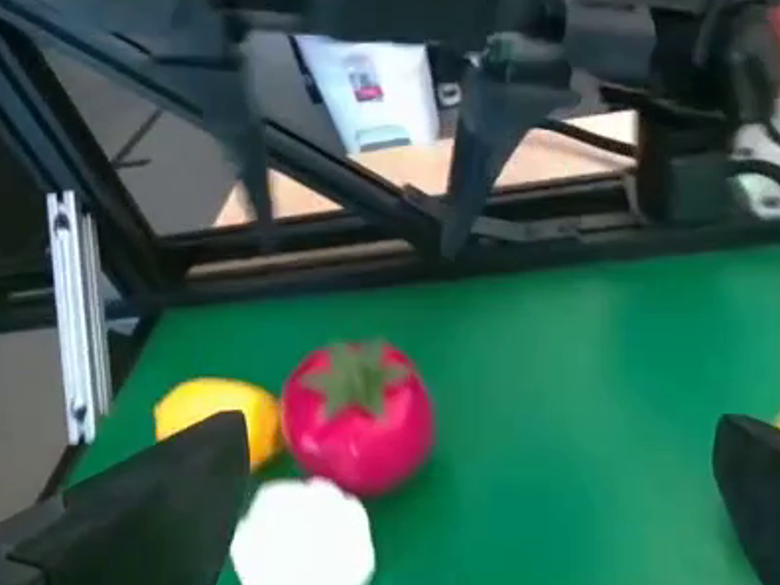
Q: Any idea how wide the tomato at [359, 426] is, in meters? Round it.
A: Close to 0.06 meters.
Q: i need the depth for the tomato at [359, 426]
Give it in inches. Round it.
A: 10 inches from the camera.
